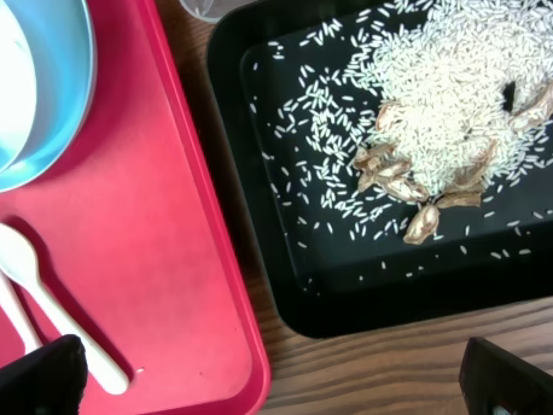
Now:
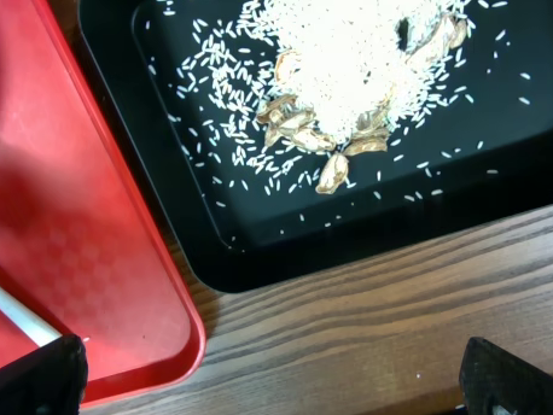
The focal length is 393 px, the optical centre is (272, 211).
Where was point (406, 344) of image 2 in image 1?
hidden
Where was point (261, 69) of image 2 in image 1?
[362, 117]
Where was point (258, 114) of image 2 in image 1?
[356, 159]
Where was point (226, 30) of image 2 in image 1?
[332, 78]
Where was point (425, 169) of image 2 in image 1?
[515, 228]
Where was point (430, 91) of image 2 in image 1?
[528, 152]
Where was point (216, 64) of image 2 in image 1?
[318, 108]
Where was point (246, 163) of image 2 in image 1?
[335, 206]
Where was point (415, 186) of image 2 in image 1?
[503, 244]
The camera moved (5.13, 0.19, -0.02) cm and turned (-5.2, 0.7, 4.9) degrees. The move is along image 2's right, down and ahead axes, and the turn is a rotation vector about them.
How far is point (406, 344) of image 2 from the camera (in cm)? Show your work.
Match in image 1: hidden, so can't triangulate
Depth ≈ 28.1 cm
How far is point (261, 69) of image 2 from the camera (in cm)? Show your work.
Match in image 1: (362, 117)
Lens distortion: small
Without the rotation = (362, 117) rotated by (5.2, -0.7, -4.9) degrees = (349, 71)
Shift in x = 349 - 261 = 88 px
Pixels from centre = 349 - 272 = 77 px
Depth = (focal length × move right - pixels from centre × move ahead) / shift = (393 × 5.13 - 77 × (-0.02)) / 88 = (2016.09 - (-1.54)) / 88 = 2017.63 / 88 = 22.9 cm
